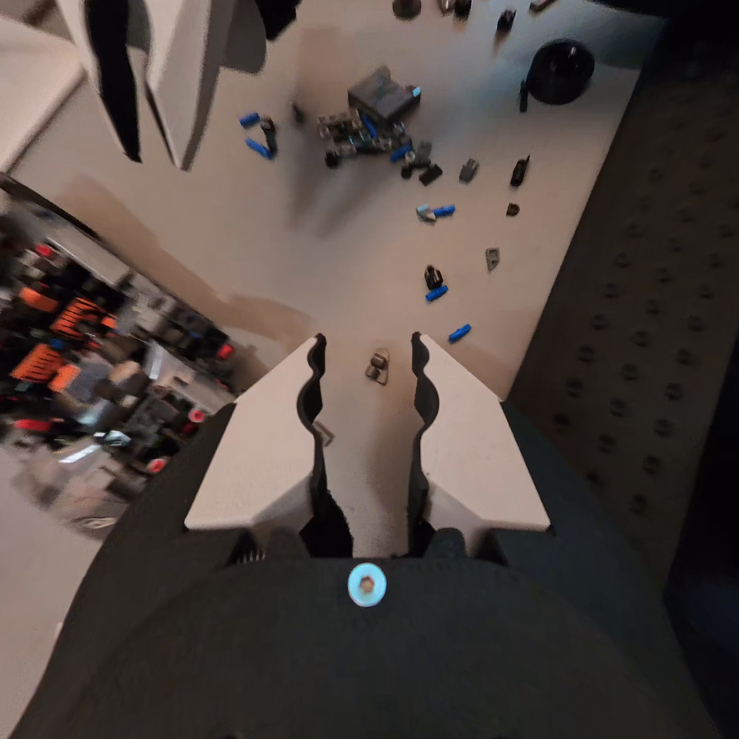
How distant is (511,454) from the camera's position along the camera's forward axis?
7.6 centimetres

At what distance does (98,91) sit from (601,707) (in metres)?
0.210

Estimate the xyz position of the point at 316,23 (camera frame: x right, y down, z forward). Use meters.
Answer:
(-0.046, -0.295, 0.265)

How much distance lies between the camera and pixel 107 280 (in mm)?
173

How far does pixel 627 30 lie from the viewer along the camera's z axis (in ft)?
0.801

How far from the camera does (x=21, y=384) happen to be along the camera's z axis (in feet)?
0.599

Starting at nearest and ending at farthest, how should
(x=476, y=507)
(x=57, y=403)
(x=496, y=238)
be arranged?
(x=476, y=507) → (x=57, y=403) → (x=496, y=238)

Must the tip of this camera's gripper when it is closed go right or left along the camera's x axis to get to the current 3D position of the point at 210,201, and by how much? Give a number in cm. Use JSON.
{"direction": "left", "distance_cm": 12.1}

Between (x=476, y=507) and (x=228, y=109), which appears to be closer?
(x=476, y=507)

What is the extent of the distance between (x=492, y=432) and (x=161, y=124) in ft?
0.537

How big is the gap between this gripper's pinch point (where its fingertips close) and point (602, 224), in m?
0.173

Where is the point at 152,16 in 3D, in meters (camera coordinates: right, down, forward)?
(-0.072, -0.118, 0.103)

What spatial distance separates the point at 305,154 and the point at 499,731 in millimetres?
298

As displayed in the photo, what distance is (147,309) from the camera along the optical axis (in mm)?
128

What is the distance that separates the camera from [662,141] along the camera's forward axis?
202 millimetres

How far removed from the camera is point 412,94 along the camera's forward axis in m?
0.235

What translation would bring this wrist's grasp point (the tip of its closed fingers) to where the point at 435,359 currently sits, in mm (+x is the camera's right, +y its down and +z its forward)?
(24, 12, -40)

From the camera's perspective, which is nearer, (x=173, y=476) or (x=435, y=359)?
(x=173, y=476)

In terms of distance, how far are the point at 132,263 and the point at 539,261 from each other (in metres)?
0.291

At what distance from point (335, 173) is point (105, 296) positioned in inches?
6.90

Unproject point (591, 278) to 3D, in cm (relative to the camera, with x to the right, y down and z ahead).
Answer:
(13.4, -5.5, 18.8)

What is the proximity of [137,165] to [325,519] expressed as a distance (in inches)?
11.93

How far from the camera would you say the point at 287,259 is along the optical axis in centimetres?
22.3

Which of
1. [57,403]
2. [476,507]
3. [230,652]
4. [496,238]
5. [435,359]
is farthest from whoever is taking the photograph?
[496,238]

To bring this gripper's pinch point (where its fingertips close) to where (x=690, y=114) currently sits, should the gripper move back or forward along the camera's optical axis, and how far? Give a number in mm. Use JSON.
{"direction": "forward", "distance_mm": 52}

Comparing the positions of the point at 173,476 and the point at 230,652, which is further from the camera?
the point at 173,476

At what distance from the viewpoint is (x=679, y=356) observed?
17.2cm
